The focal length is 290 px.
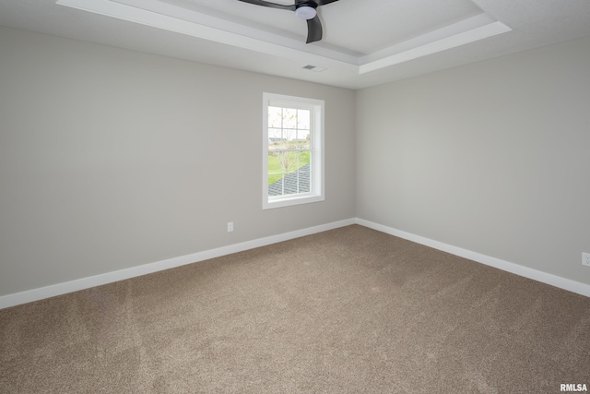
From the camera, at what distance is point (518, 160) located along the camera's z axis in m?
3.21

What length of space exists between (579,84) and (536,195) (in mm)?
1109

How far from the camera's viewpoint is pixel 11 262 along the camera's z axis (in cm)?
262

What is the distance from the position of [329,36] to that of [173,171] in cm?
236

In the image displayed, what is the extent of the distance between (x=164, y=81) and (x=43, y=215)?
179 cm

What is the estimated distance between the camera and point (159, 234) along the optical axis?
11.1 ft

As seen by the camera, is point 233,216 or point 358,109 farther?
point 358,109

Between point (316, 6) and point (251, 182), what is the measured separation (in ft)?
7.55

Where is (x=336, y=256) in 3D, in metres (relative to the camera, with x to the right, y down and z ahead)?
(0.54, 0.78, 3.80)

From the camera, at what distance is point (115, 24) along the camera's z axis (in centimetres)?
241

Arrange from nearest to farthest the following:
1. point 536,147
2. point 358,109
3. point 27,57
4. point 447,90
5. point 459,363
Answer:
point 459,363 → point 27,57 → point 536,147 → point 447,90 → point 358,109

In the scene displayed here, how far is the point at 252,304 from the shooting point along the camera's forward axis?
8.73 ft

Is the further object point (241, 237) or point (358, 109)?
point (358, 109)

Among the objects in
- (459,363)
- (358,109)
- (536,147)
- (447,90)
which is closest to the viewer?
(459,363)

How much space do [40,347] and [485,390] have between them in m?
2.95

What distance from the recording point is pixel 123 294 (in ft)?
9.27

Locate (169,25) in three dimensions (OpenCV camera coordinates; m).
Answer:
(-1.09, -1.48, 2.51)

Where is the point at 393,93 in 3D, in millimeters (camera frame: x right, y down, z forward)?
(1528, -1606, 4520)

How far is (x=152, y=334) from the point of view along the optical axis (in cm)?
223

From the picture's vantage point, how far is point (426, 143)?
4156 mm

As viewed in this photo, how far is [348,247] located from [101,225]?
3.02 meters

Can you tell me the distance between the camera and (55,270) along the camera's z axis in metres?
2.81

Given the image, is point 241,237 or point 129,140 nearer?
point 129,140
